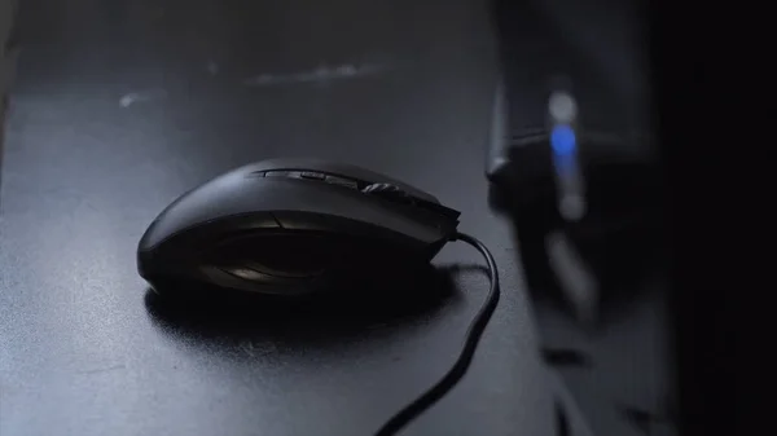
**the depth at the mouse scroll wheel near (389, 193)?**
59.2 cm

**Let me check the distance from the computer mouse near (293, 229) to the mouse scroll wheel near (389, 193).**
4.5 cm

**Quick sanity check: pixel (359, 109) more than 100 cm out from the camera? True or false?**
False

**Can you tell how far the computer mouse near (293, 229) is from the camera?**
56.8 cm

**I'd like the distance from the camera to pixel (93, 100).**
79.3 cm

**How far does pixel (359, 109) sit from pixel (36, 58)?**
19.7 cm

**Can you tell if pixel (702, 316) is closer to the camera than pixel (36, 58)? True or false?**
True

